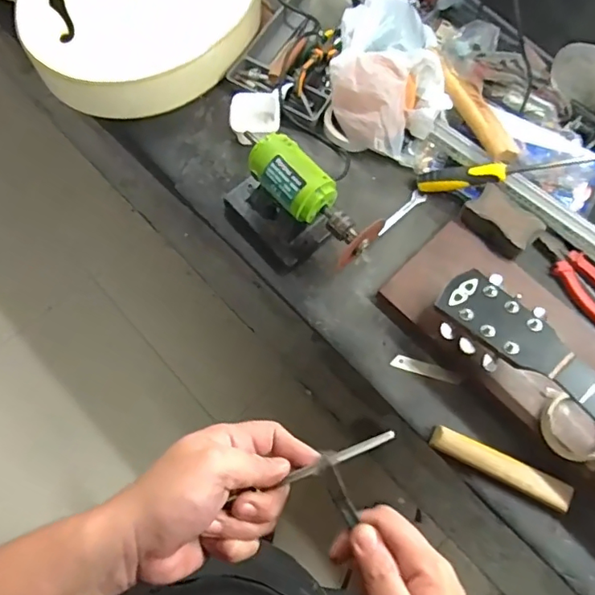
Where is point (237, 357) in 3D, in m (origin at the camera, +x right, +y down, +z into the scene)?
(-0.184, 0.184, 1.612)

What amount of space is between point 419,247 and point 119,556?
1.922 ft

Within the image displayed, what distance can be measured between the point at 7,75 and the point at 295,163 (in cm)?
149.3

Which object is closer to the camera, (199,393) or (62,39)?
(62,39)

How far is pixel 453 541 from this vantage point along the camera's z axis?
53.33 inches

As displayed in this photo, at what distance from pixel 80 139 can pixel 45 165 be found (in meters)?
0.21

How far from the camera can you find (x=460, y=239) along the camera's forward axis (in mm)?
777

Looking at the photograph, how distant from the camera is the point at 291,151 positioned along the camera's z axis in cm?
70.7

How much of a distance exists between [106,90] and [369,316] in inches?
20.70

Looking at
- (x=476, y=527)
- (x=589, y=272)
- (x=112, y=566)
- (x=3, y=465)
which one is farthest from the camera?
(x=3, y=465)

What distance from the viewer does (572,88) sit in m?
0.86

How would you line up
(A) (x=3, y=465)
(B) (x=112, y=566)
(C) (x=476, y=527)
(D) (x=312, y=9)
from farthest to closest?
(A) (x=3, y=465), (C) (x=476, y=527), (D) (x=312, y=9), (B) (x=112, y=566)

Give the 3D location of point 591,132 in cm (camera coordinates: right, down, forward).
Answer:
(46.3, -26.0, 82.6)

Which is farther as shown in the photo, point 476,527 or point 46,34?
point 476,527

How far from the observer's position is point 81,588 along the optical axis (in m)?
0.34

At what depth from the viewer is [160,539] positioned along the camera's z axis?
0.34m

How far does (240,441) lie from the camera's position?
0.41 meters

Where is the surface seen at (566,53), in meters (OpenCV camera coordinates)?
(0.428, -0.389, 0.835)

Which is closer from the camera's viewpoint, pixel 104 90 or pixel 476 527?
pixel 104 90

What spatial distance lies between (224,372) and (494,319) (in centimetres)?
110.2

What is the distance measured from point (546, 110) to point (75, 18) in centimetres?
74.2

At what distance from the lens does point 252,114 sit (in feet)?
2.72

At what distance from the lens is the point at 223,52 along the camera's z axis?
838mm
